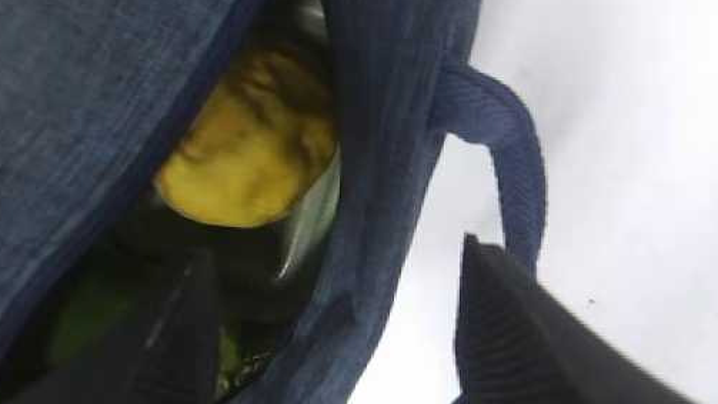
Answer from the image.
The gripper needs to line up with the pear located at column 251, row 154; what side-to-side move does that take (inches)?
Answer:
For the fingers to line up with the pear located at column 251, row 154, the hand should shift 1.0 inches to the left.
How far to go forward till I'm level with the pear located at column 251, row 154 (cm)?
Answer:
The forward offset of the pear located at column 251, row 154 from the gripper's fingertips along the approach axis is 9.4 centimeters.
